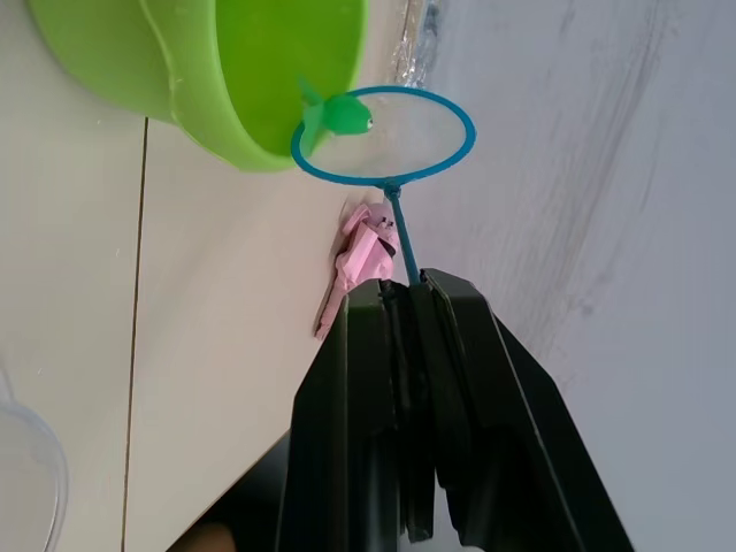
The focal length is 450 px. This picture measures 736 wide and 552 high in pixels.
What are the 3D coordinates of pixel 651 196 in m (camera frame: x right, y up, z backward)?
(0.365, 0.099, -0.576)

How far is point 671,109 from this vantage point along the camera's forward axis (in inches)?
21.38

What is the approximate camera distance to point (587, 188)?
2.021ft

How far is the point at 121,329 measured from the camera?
0.881ft

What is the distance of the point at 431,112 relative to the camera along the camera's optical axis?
7.86 inches

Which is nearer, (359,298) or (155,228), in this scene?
(359,298)

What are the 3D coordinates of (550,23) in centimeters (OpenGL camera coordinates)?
(23.7, 32.4, -58.1)

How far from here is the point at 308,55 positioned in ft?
0.68

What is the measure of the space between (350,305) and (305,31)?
0.18 meters

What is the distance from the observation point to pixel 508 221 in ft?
2.19

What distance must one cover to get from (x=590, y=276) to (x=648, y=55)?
289 millimetres

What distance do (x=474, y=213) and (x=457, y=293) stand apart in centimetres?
63.1

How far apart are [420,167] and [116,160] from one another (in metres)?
0.16

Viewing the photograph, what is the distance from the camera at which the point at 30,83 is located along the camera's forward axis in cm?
17.6

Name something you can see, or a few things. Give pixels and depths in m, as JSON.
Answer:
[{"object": "green toy fish", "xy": [335, 114], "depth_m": 0.195}]

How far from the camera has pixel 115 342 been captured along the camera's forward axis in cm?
26.8

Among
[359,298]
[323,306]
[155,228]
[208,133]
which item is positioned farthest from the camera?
[323,306]
